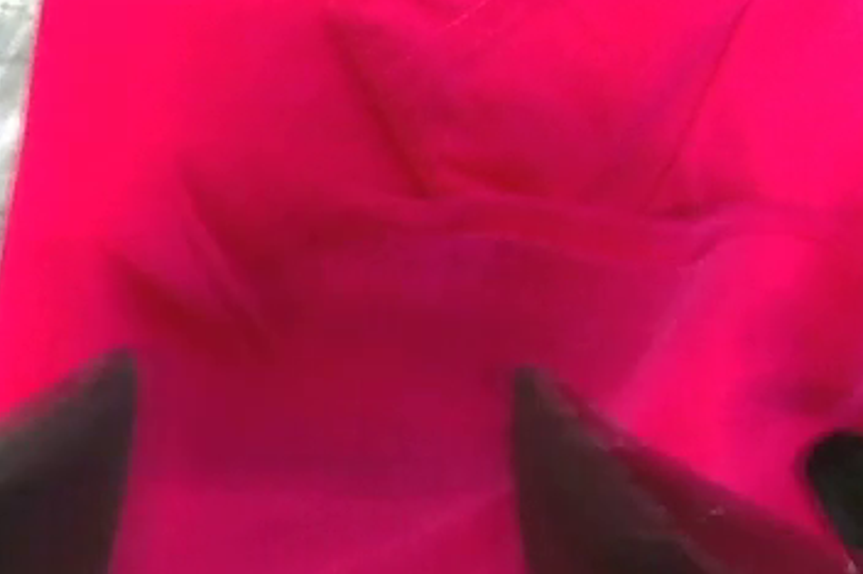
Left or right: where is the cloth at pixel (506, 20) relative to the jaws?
right
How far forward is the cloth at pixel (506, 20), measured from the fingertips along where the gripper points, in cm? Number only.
9.0
